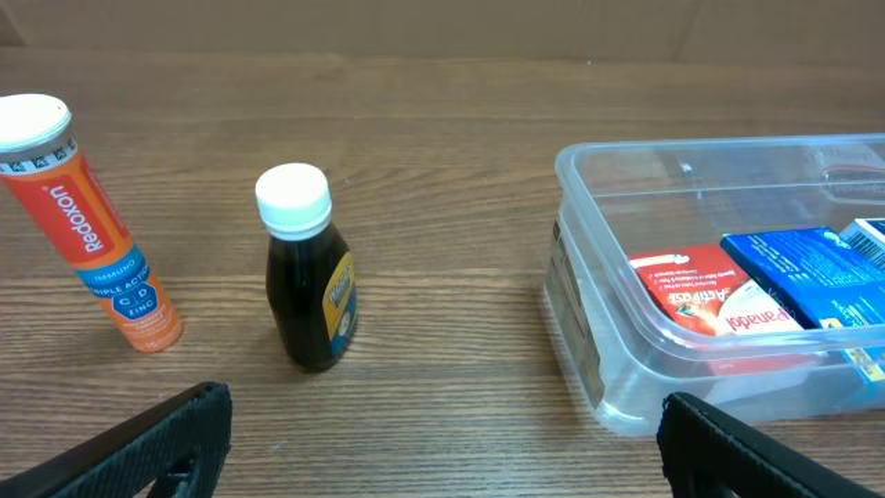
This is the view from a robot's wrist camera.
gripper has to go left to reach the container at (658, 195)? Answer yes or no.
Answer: no
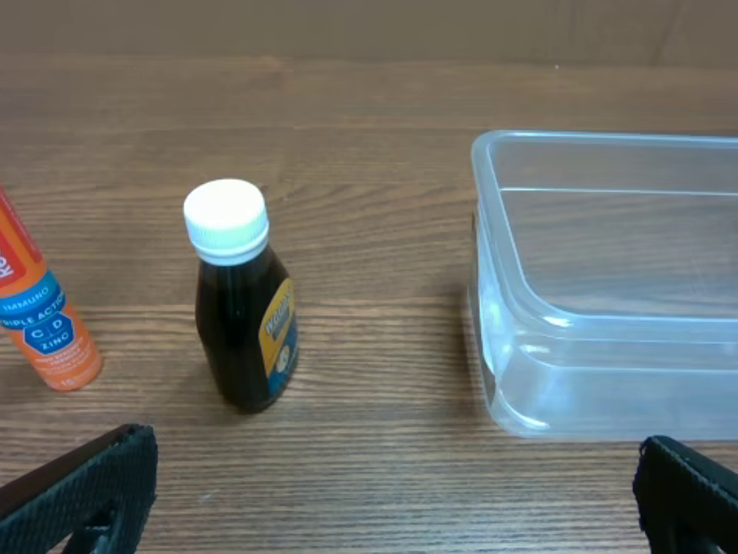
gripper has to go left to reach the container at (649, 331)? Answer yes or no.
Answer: no
